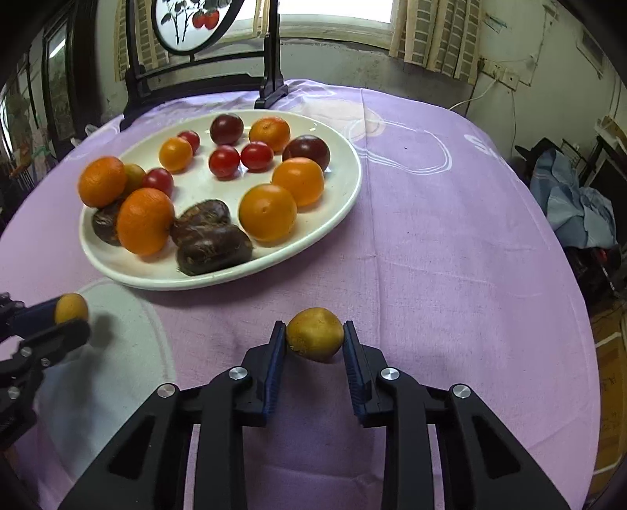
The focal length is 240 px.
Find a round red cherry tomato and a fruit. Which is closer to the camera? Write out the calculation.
Round red cherry tomato: at (258, 154), depth ≈ 19.6 cm
Fruit: at (266, 213), depth ≈ 13.8 cm
Comparison: 13.8 < 19.6
Closer to the camera: fruit
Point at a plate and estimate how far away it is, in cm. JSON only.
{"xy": [157, 271], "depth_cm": 13.4}
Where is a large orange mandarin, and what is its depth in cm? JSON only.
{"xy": [147, 215], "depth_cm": 11.8}
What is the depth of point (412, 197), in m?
0.203
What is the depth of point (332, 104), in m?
0.335
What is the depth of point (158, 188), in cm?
16.0
